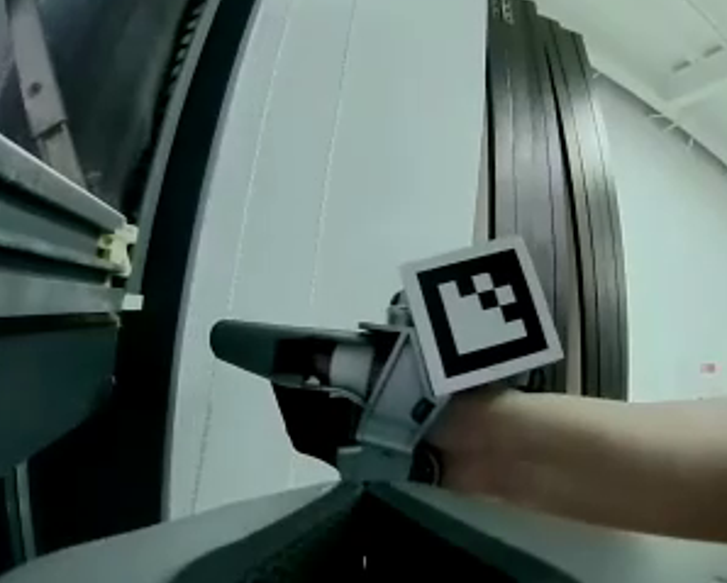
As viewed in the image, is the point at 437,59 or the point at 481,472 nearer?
the point at 481,472

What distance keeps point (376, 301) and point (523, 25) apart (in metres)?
0.65

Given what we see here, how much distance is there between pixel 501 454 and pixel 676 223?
2.66 metres

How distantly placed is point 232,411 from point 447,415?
0.19 meters

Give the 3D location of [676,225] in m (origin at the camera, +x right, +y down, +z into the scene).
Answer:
(1.985, -0.433, 1.917)

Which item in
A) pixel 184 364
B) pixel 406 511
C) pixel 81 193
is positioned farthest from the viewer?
pixel 184 364

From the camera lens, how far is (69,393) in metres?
0.17

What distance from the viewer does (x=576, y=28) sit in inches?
63.44

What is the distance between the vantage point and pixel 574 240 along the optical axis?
1.910ft

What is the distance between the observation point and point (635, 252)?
5.830 feet

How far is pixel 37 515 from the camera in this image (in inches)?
8.21

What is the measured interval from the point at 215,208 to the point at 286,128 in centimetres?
9.4

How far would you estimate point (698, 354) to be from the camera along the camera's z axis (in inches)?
75.30

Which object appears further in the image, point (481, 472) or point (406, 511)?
point (481, 472)

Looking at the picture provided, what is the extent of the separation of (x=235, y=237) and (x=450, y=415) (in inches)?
8.54

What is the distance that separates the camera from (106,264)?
0.17 m

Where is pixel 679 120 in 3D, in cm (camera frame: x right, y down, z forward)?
(207.4, -114.0, 187.3)

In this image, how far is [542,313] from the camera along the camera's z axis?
0.16 m

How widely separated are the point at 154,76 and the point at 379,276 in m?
0.23

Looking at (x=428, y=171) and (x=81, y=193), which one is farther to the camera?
(x=428, y=171)

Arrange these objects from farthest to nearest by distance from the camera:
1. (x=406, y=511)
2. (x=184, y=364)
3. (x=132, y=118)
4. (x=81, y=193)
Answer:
(x=184, y=364), (x=132, y=118), (x=81, y=193), (x=406, y=511)

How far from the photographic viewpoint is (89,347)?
18.9cm

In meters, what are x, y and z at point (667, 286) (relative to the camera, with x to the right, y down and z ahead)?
(1.813, -0.043, 1.843)
